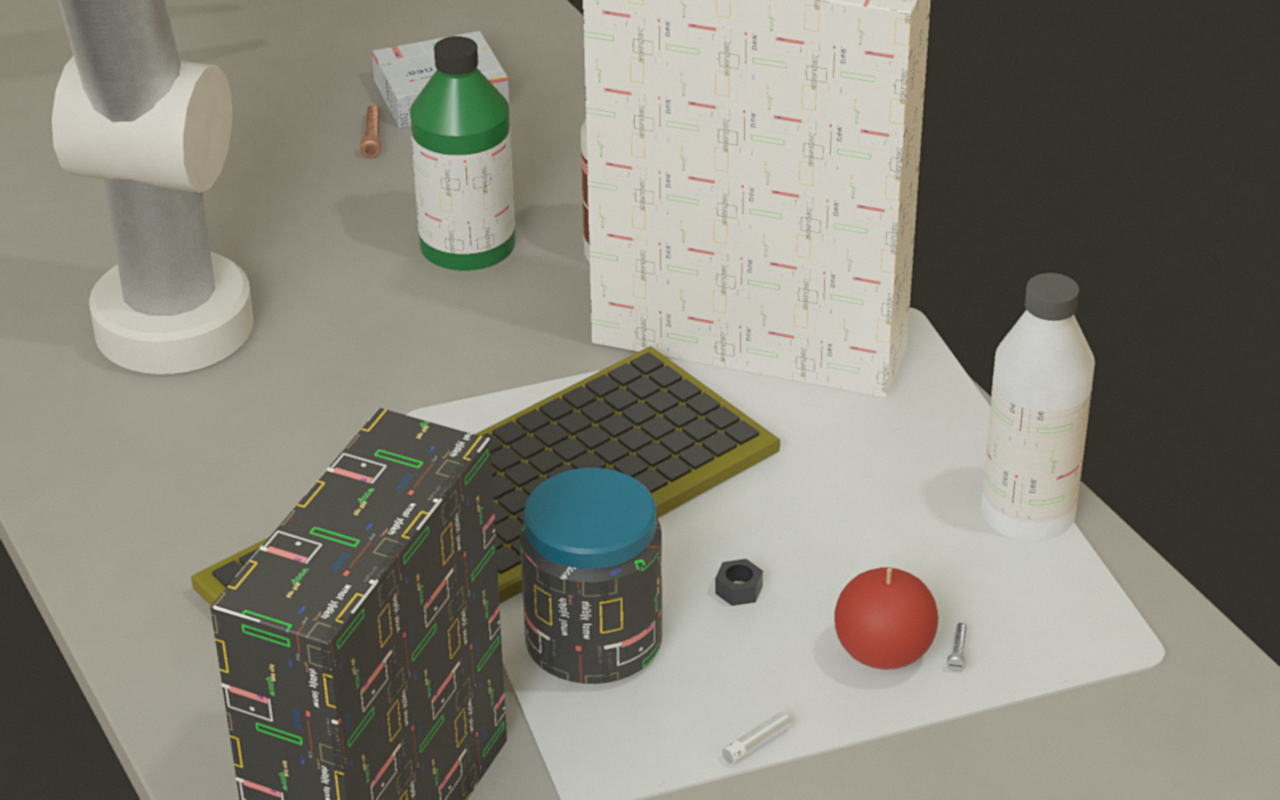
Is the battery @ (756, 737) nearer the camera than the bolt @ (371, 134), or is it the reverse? the battery
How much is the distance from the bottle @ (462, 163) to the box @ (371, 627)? about 0.59 m
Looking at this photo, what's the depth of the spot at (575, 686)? about 1.49 m
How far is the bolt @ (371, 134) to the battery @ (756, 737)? about 0.69 m
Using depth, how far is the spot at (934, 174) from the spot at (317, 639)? about 2.38 m
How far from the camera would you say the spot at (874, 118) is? about 1.57 m
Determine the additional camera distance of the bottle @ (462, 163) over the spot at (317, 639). about 0.56 m
